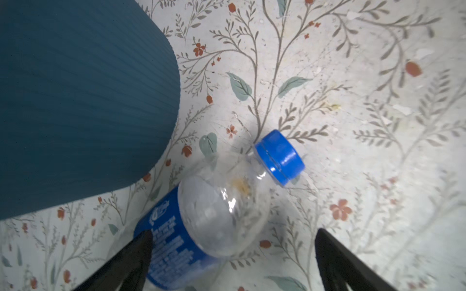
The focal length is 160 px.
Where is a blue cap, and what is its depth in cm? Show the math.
Pixel: (275, 150)
Edge pixels: (266, 167), (292, 147)
Apparent size = sqrt((292 - 266)^2 + (167 - 147)^2) = 33 px
True size ≈ 1.8 cm
Depth = focal length * true size / apparent size = 160 * 1.8 / 33 = 8.7 cm
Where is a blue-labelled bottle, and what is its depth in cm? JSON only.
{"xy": [207, 219], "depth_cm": 9.0}
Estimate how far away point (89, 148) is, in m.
0.10
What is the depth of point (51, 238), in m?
0.22
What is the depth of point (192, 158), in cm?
16.0
